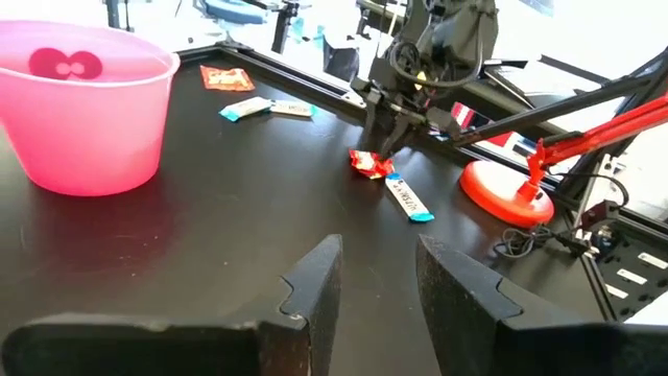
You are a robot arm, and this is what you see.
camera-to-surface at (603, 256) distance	0.599 meters.
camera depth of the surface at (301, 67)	0.749 meters.
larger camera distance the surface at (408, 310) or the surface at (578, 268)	The surface at (578, 268).
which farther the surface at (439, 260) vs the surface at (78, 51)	The surface at (78, 51).
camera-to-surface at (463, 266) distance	0.078 meters.
